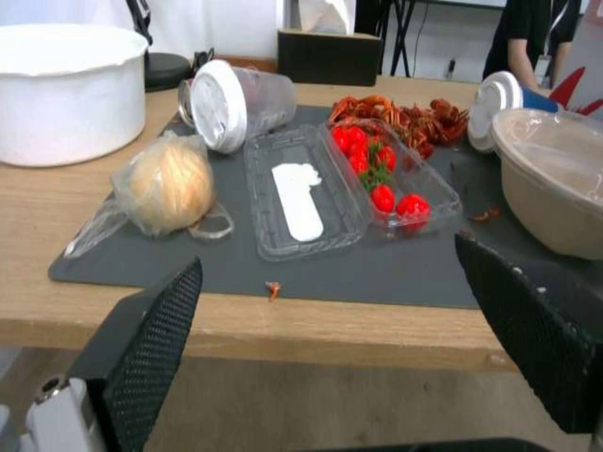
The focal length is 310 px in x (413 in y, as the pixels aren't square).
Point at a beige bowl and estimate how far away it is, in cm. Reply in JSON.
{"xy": [551, 152], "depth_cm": 37.0}
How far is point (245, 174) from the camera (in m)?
0.389
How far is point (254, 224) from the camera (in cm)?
31.6
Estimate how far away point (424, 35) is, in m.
2.734
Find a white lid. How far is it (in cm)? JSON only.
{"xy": [218, 108], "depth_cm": 38.6}
